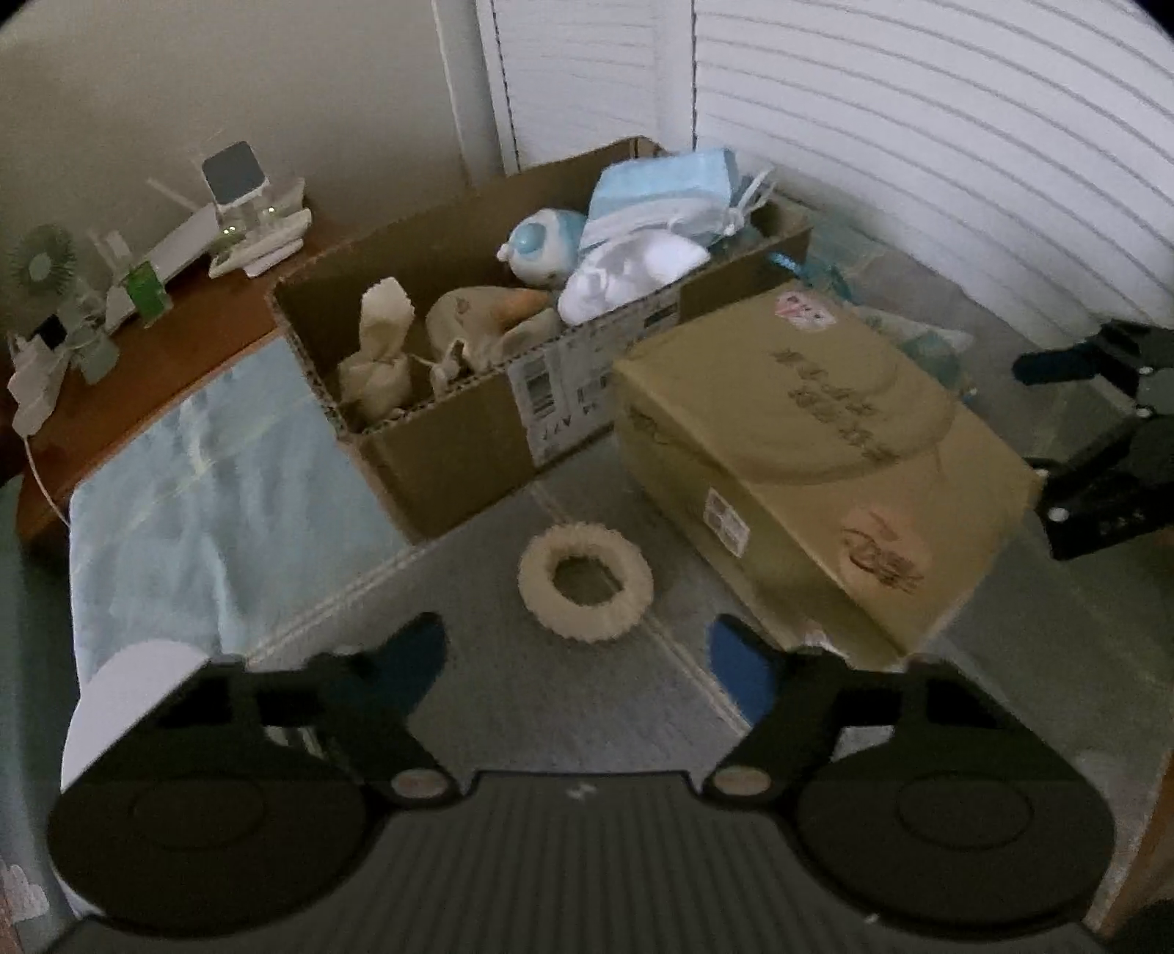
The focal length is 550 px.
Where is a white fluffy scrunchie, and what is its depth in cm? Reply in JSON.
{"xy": [588, 624], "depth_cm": 17.7}
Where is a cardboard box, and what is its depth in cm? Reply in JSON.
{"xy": [829, 478], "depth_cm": 13.9}
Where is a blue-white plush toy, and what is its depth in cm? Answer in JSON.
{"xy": [540, 249], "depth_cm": 25.1}
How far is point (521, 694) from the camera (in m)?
0.17
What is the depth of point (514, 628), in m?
0.19
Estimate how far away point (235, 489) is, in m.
0.24
